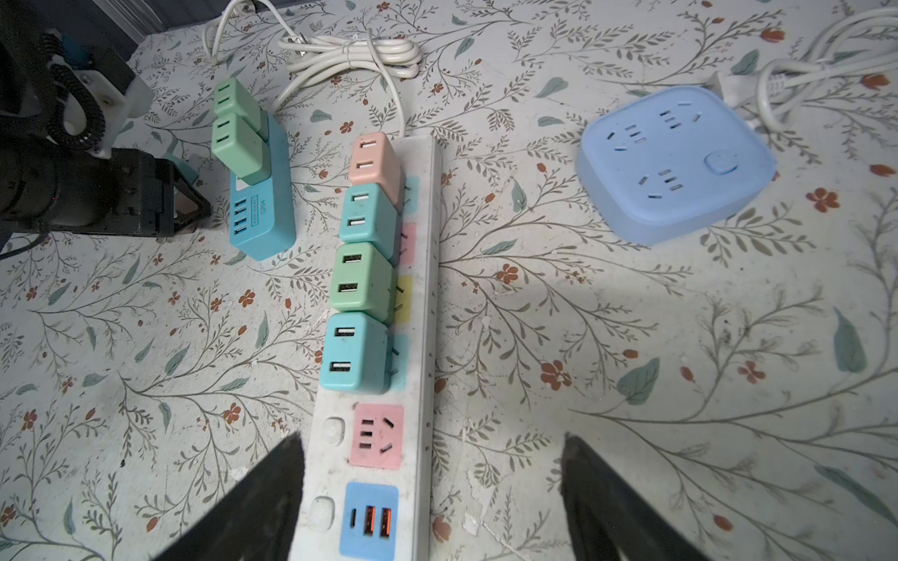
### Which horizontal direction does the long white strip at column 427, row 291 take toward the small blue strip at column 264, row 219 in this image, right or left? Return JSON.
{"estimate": "left"}

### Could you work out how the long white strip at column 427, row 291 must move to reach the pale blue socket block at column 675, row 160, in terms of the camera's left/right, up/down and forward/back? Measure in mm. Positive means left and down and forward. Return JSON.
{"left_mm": -168, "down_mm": -83, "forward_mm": -13}

